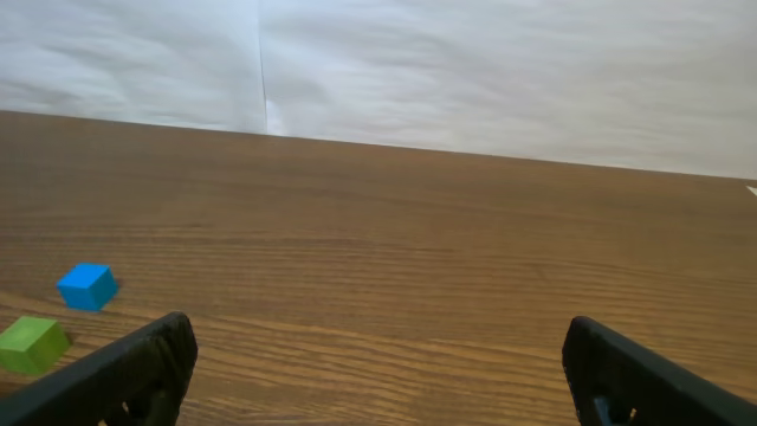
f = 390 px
Keeping the camera still, which direction would the green cube located at [33, 343] have to move to be centred left-to-right in the image? Answer left or right. Return JSON.

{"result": "right"}

So if the green cube located at [33, 343] were to go to where the blue cube located at [88, 285] is, what's that move in the camera's left/right, up/down and forward/back? (Unit: metres) Roughly is fine. Positive means right and down and forward. Return JSON.

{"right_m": 0.00, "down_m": -0.03, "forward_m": 0.05}

